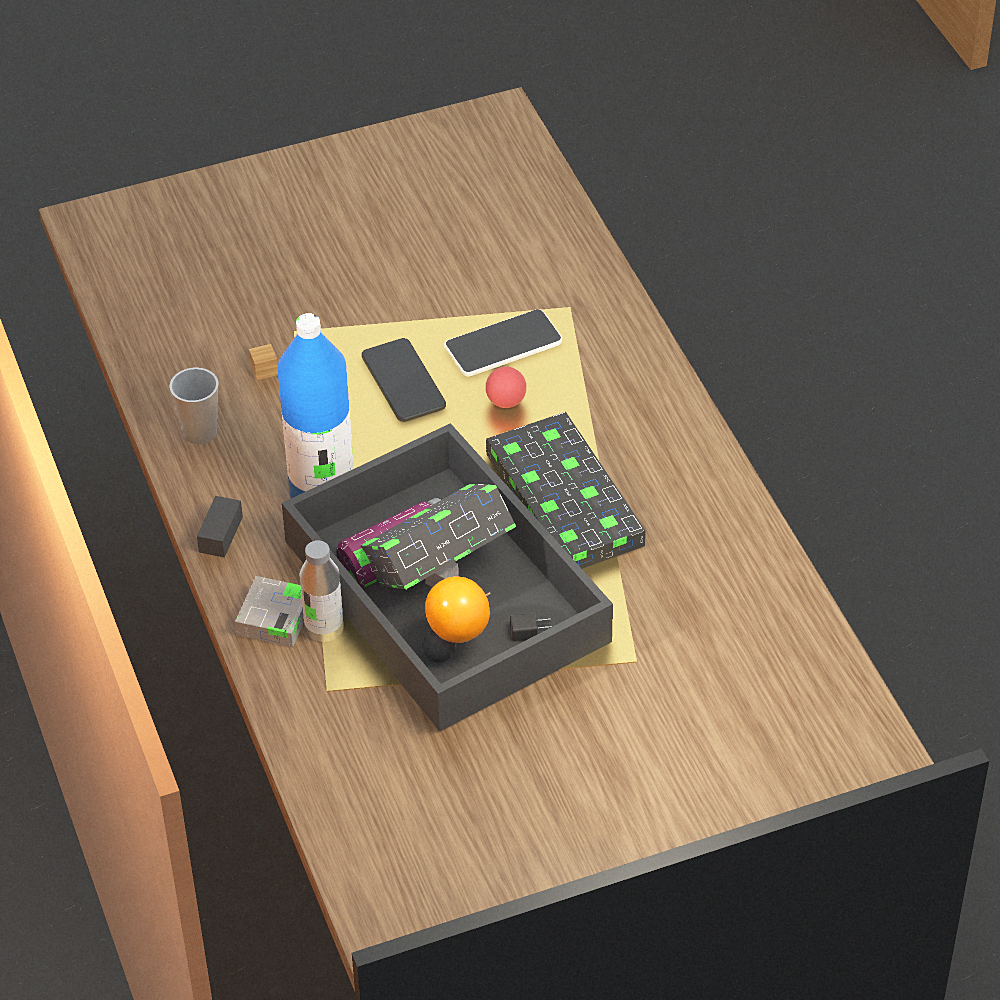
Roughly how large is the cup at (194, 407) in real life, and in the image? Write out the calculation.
True span ≈ 10.2 cm
Edges: (194, 368), (194, 443)
Span in the image = 443 - 368 = 75 px
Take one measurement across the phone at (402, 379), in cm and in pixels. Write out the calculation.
True span ≈ 7.1 cm
Edges: (382, 391), (425, 367)
Span in the image = √((425 - 382)² + (391 - 367)²) = 49 px
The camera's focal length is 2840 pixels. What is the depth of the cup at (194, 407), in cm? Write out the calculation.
Depth = focal length × true span / span in the image = 2840 × 10.2 / 75 = 386.2 cm
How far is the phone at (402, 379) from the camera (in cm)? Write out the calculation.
Depth = focal length × true span / span in the image = 2840 × 7.1 / 49 = 411.5 cm
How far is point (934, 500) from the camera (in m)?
4.646
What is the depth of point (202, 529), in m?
3.719
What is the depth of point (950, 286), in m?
4.990
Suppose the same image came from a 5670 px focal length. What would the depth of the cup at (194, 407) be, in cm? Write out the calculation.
Depth = focal length × true span / span in the image = 5670 × 10.2 / 75 = 771.1 cm
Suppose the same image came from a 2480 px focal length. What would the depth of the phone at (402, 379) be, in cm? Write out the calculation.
Depth = focal length × true span / span in the image = 2480 × 7.1 / 49 = 359.3 cm
